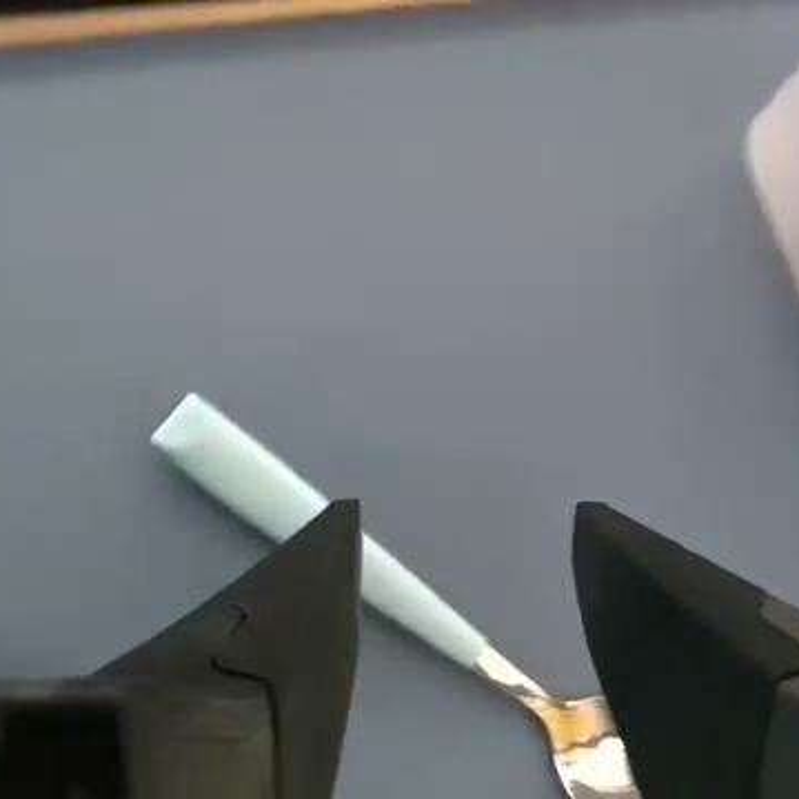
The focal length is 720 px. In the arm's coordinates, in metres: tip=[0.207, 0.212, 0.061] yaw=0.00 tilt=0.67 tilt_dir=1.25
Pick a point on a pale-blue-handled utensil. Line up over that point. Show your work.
Pale-blue-handled utensil: at (271, 480)
Going straight down, the gripper lands at: (384, 561)
Offset right in the image ≈ -0.027 m
Offset up in the image ≈ 0.017 m
Image right, in the arm's axes = (cos(yaw), sin(yaw)) = (cos(0.00), sin(0.00)) = (1.000, 0.000)
Image up, in the arm's axes = (-sin(yaw), cos(yaw)) = (0.000, 1.000)
Move = offset right · image right + offset up · image up = -0.027 · (1.000, 0.000) + 0.017 · (0.000, 1.000) = (-0.027, 0.017) m
New position = tip + move = (0.207, 0.212) + (-0.027, 0.017) = (0.180, 0.229) m
Distance to move = √((-0.027)² + 0.017²) = 0.032 m
Lined up to begin with (within 0.02 m)? 0.032 ≥ 0.02, so no
